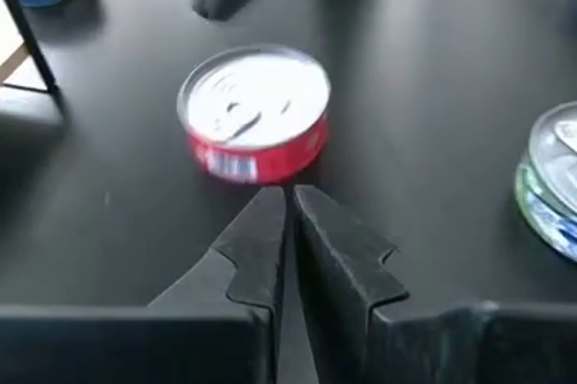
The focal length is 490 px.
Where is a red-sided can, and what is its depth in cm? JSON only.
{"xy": [256, 112], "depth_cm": 25.7}
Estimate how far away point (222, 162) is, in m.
0.26
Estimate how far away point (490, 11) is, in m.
0.36
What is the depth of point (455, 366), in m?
0.04
